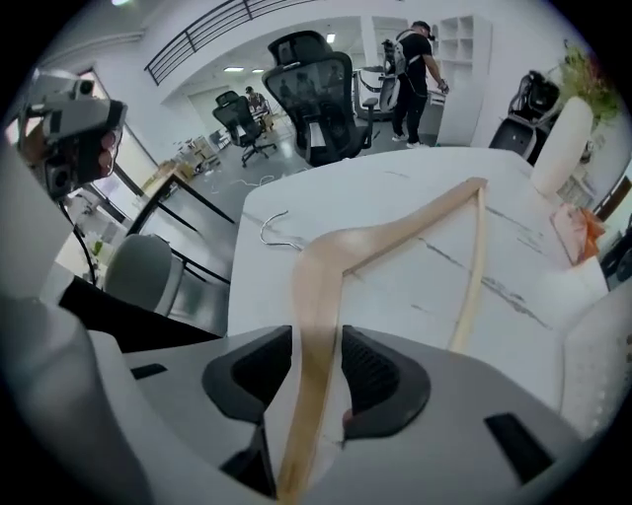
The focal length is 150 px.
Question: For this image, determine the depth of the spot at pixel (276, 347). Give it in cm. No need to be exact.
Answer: The depth is 9 cm.

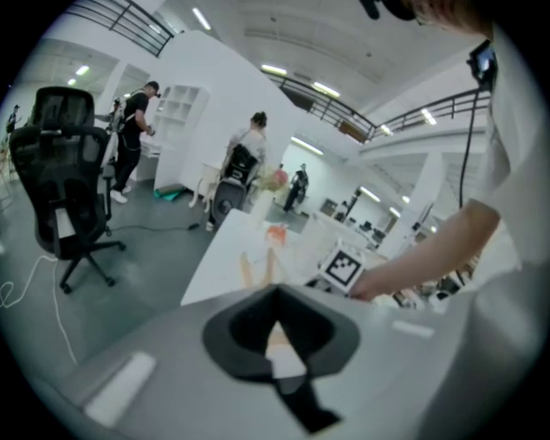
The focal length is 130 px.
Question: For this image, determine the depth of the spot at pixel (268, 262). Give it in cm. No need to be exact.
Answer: The depth is 48 cm.

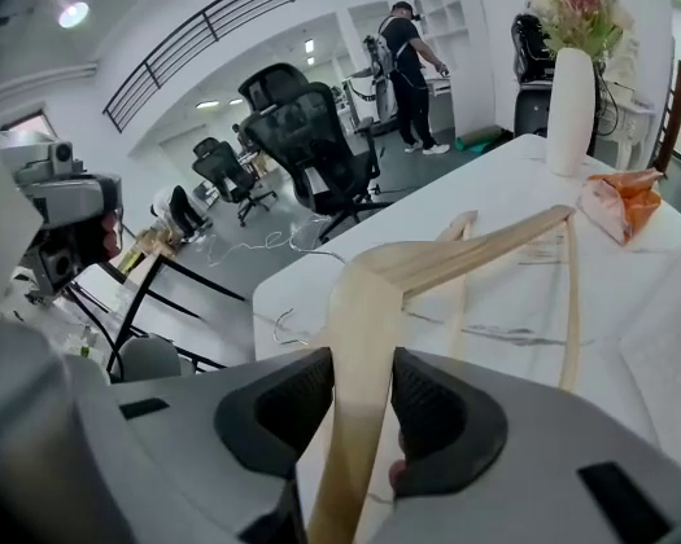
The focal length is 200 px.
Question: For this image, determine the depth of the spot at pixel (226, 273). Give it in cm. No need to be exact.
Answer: The depth is 202 cm.

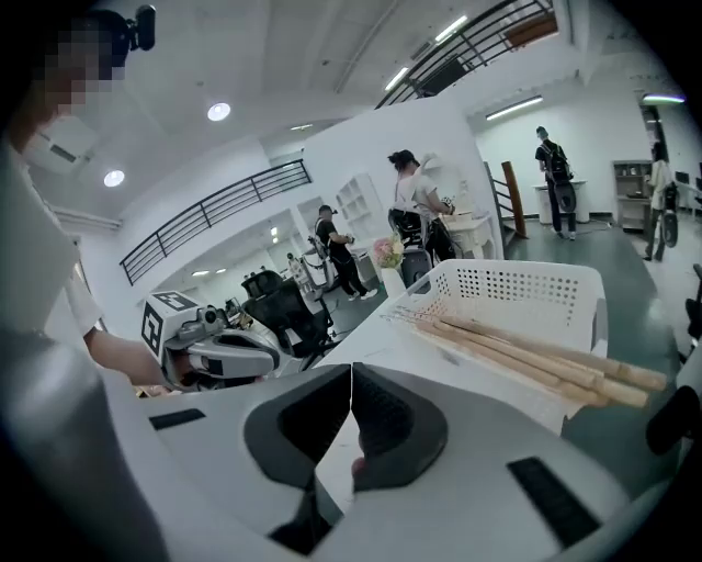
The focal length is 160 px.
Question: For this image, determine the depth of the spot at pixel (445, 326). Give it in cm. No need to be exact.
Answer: The depth is 23 cm.

